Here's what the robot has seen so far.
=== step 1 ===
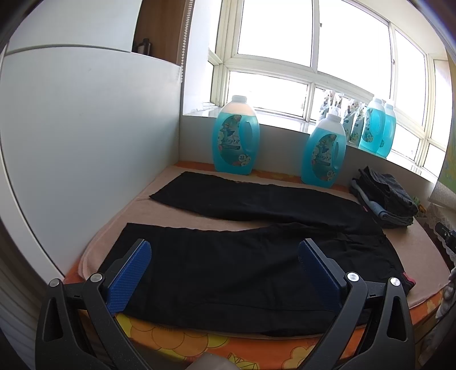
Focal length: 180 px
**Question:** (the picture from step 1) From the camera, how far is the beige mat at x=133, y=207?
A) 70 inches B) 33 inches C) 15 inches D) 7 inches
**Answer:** C

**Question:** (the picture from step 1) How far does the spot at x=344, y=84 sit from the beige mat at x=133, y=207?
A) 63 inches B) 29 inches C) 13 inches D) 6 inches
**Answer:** A

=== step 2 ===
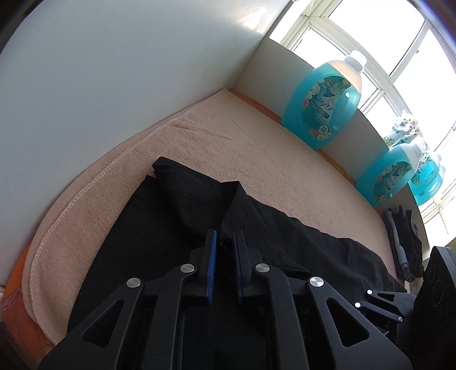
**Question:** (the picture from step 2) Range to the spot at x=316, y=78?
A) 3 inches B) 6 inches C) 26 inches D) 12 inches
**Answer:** D

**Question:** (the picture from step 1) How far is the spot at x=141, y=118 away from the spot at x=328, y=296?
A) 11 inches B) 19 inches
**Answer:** B

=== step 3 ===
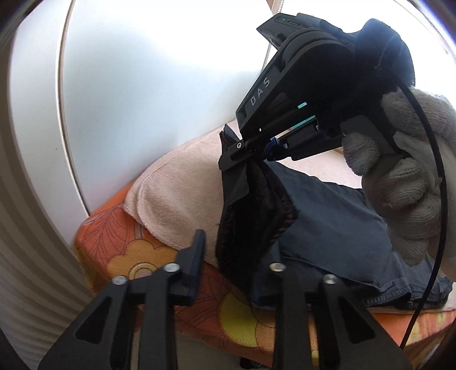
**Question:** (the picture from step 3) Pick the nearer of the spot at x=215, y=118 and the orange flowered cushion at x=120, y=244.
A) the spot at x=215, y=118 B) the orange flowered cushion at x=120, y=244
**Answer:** B

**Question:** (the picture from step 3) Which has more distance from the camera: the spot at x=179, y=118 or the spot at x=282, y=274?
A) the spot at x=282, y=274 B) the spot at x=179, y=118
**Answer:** B

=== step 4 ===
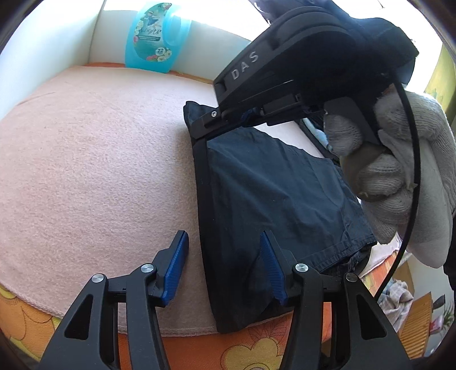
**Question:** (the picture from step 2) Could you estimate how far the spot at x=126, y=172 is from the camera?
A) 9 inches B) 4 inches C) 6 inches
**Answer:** C

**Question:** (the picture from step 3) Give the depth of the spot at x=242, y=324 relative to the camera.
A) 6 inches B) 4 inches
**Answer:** B

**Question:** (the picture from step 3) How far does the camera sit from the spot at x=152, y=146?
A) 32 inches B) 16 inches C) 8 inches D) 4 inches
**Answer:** C

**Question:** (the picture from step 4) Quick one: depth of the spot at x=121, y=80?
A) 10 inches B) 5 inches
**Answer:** A

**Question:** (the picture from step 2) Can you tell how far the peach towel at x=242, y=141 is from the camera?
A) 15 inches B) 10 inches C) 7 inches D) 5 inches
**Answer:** B

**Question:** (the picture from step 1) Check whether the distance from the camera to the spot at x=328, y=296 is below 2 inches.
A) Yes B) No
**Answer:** B

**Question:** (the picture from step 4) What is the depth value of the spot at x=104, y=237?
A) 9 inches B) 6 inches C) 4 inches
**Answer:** C

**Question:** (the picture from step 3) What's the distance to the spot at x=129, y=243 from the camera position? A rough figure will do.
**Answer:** 5 inches.

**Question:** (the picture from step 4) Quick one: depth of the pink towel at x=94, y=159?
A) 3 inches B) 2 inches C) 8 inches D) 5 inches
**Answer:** D

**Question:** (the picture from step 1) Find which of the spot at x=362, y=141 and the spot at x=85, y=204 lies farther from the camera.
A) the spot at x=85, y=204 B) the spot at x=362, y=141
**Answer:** B

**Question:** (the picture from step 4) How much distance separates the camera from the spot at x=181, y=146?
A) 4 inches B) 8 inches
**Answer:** B

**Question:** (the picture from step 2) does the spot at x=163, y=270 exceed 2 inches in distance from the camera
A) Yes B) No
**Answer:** A

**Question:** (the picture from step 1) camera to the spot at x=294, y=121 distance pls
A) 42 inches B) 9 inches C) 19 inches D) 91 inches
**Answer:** A

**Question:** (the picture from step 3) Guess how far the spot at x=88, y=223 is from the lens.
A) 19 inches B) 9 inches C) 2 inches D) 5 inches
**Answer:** D

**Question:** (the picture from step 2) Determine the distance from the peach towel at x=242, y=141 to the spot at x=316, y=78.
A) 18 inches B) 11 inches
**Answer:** B

